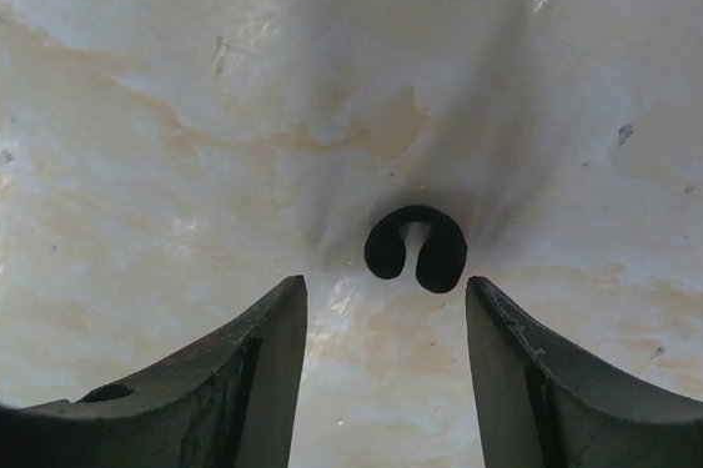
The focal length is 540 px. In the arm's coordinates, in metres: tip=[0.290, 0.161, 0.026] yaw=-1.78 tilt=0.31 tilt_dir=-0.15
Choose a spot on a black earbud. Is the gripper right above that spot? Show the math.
Black earbud: at (442, 252)
Spot straight below the gripper: (386, 283)
Offset right in the picture: about 0.014 m
Offset up in the picture: about 0.011 m
Picture right, in the arm's axes = (cos(yaw), sin(yaw)) = (cos(-1.78), sin(-1.78)) = (-0.208, -0.978)
Picture up, in the arm's axes = (-sin(yaw), cos(yaw)) = (0.978, -0.208)
Move = offset right * picture right + offset up * picture up = 0.014 * (-0.208, -0.978) + 0.011 * (0.978, -0.208) = (0.008, -0.016) m
Goal = tip + move = (0.290, 0.161) + (0.008, -0.016) = (0.298, 0.145) m
Length of the move = sqrt(0.008^2 + (-0.016)^2) = 0.018 m
Lined up (within 0.02 m)? 0.018 < 0.02, so yes
